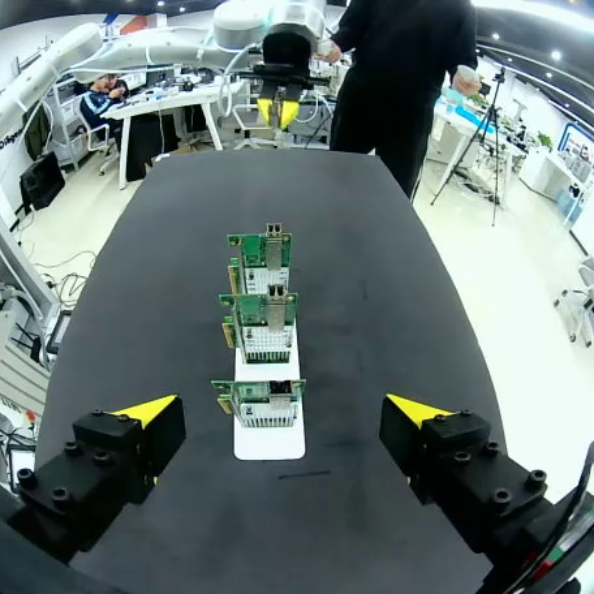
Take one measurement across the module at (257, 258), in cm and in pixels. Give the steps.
Actual size ≈ 6.2 cm
Edges: (232, 258), (289, 258)
Size in the image = 289 - 232 = 57 px
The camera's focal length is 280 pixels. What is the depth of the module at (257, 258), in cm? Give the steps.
Depth = focal length · actual size / size in the image = 280 · 6.2 / 57 = 30.5 cm
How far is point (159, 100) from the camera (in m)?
1.464
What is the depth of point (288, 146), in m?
2.334
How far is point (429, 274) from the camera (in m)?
0.440
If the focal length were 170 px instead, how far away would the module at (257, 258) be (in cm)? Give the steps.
Depth = focal length · actual size / size in the image = 170 · 6.2 / 57 = 18.5 cm
